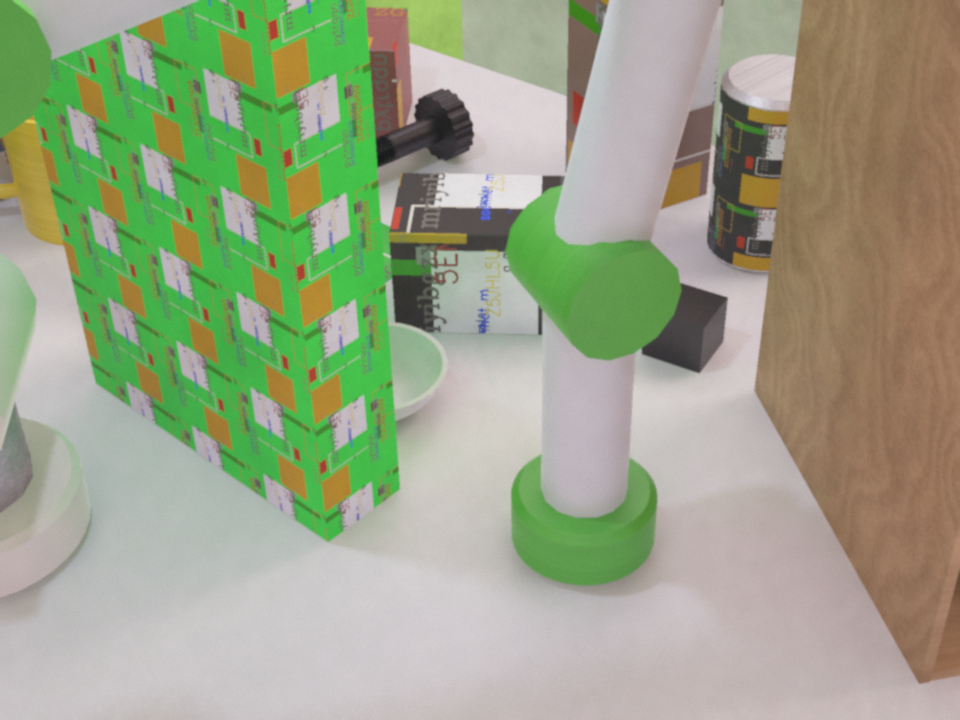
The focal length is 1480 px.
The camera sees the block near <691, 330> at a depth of 839 millimeters.
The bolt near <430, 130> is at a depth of 1022 millimeters.
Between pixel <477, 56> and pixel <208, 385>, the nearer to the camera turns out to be pixel <208, 385>.
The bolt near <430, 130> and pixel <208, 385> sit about 331 millimeters from each other.
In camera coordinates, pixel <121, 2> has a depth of 493 millimeters.
